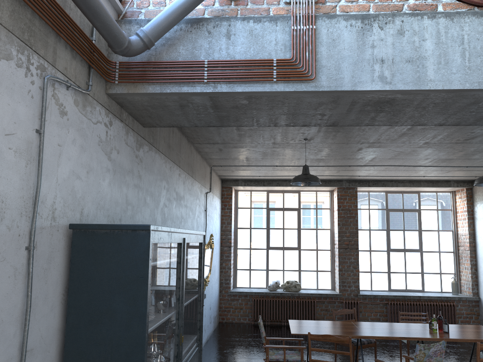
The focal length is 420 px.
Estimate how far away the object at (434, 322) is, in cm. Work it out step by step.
Edge pixels: (434, 314), (435, 331)
Real size ≈ 26.3 cm
Size in pixels = √((435 - 434)² + (331 - 314)²) = 17 px
Distance from the camera = focal length × real size / size in pixels = 420 × 26.3 / 17 = 649.8 cm
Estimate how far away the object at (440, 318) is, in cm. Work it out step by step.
Edge pixels: (439, 308), (440, 331)
Real size ≈ 34.4 cm
Size in pixels = √((440 - 439)² + (331 - 308)²) = 23 px
Distance from the camera = focal length × real size / size in pixels = 420 × 34.4 / 23 = 628.2 cm
